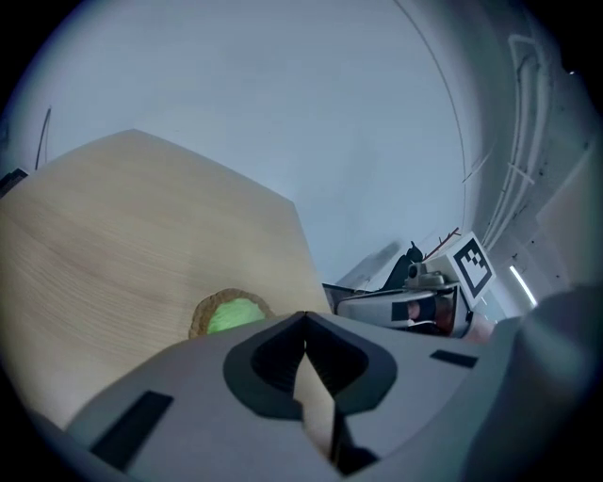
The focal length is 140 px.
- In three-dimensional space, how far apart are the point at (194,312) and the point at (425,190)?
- 1.666 m
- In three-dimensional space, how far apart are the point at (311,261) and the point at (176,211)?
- 0.456 m
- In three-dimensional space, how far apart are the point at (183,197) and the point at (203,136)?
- 0.422 m
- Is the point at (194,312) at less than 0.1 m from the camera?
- no
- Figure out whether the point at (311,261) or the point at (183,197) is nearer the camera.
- the point at (183,197)
